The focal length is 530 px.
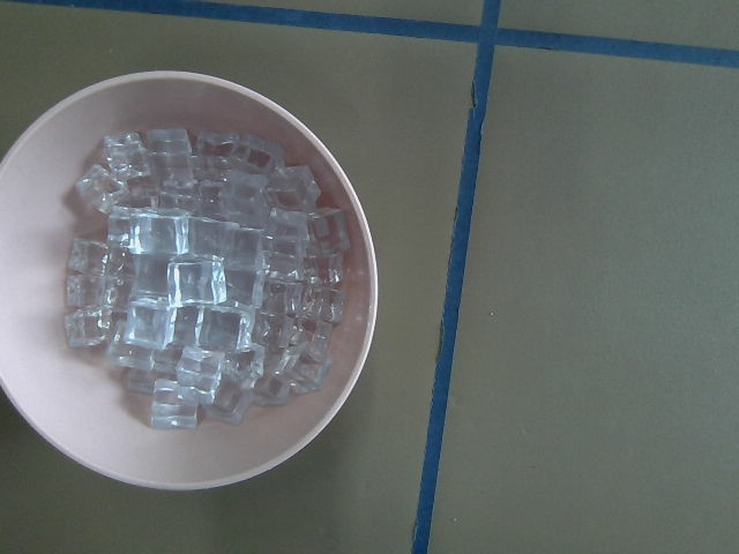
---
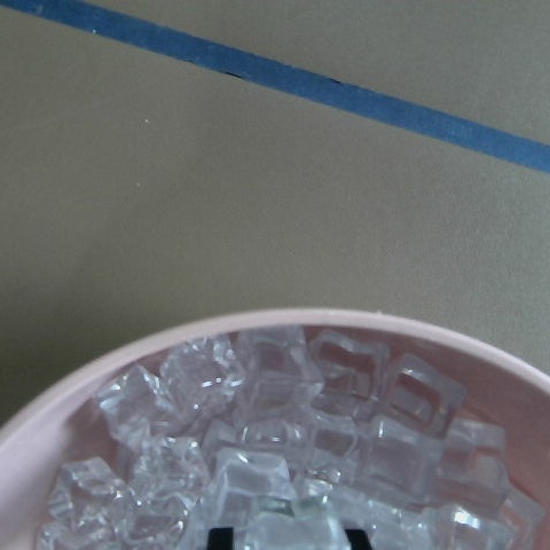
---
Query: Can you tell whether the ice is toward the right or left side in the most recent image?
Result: Right
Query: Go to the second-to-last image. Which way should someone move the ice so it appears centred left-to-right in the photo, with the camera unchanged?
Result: Right
